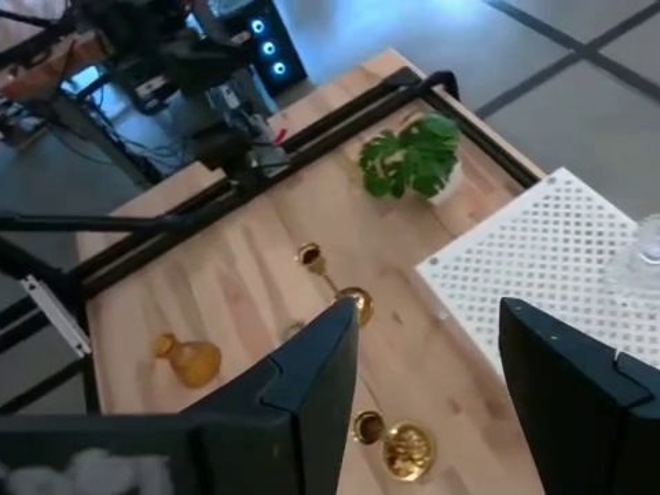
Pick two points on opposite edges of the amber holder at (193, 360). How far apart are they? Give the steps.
Real span ≈ 9.3 cm
Opposite edges: (154, 354), (218, 369)
Span in pixels = √((218 − 154)² + (369 − 354)²) = 66 px
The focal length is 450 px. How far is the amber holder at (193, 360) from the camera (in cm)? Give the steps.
Distance = focal length × real span / span in pixels = 450 × 9.3 / 66 = 63.4 cm
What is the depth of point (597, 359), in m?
0.074
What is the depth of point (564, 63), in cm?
203.3
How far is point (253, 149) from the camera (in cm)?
79.8
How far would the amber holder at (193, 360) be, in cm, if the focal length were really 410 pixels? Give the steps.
Distance = focal length × real span / span in pixels = 410 × 9.3 / 66 = 57.8 cm
